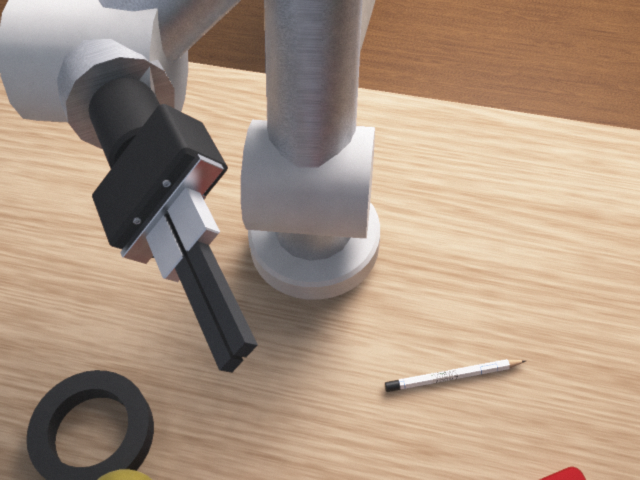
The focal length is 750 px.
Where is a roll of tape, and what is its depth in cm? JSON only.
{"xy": [72, 397], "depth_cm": 73.0}
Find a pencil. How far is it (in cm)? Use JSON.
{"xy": [451, 375], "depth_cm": 74.1}
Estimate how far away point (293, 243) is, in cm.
76.9
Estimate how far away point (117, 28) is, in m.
0.565
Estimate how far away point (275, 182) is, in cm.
68.8
